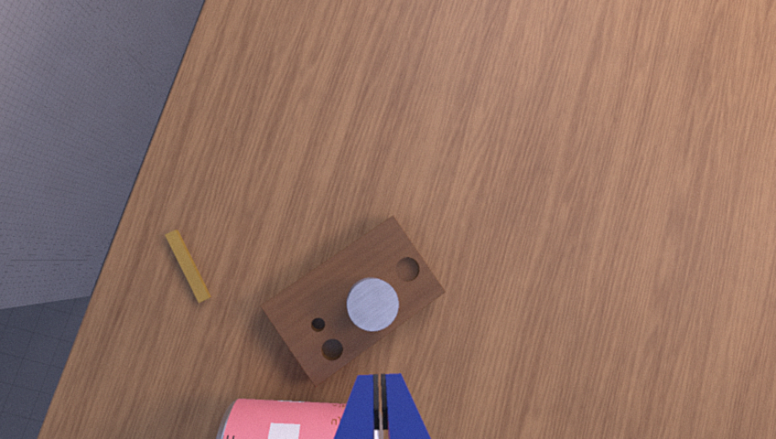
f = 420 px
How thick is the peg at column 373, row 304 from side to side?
3.8 cm
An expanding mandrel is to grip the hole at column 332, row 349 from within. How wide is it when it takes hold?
1.7 cm
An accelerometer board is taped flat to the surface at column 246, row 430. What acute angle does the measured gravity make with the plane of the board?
42 deg
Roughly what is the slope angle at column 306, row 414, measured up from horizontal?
70 deg
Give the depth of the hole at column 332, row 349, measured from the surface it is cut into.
1.1 cm
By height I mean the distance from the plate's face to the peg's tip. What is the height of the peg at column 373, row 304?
2.4 cm
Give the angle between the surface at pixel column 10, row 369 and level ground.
0 deg
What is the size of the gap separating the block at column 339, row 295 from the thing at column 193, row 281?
4.2 cm
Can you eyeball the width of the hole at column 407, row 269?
2.0 cm
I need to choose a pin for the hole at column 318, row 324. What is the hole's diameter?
1.1 cm
